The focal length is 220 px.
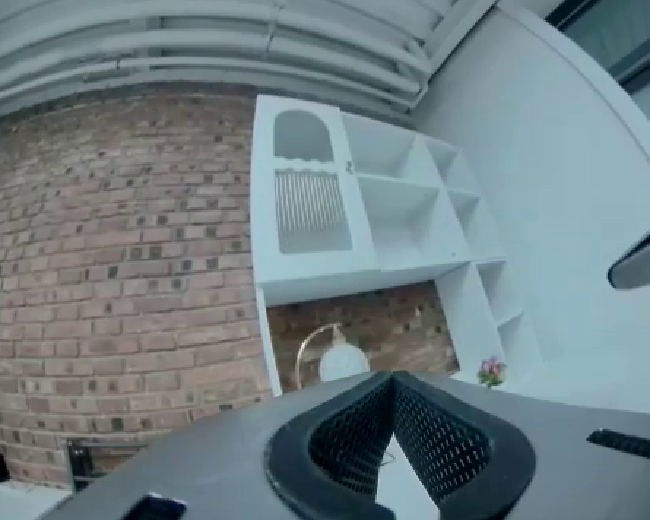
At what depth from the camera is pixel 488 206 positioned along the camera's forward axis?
0.899 meters

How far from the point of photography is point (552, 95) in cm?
50.3

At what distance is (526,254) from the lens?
720 millimetres

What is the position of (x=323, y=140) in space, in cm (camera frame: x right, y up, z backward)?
(-1.8, 39.5, -69.8)

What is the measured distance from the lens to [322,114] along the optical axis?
69.9 centimetres

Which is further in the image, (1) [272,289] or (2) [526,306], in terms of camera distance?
(2) [526,306]

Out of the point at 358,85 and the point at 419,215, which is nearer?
the point at 419,215

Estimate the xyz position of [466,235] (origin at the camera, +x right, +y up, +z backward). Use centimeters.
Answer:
(67.1, 12.2, -91.0)

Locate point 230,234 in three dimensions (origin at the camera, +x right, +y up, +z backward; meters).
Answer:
(-0.342, 0.090, -0.798)

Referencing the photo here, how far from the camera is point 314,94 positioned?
1226 mm

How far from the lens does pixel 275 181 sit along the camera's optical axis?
56.7 cm

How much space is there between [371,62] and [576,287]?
1603mm

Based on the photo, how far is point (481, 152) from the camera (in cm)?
91.6

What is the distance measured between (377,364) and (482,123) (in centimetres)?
132.3

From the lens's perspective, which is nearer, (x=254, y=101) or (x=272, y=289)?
(x=272, y=289)

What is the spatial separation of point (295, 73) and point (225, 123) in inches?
19.40

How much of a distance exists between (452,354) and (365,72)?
5.179ft

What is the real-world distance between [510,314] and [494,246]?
12.43 inches

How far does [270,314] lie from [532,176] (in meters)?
1.218

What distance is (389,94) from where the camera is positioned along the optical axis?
1180mm

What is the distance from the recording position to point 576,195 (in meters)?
0.494
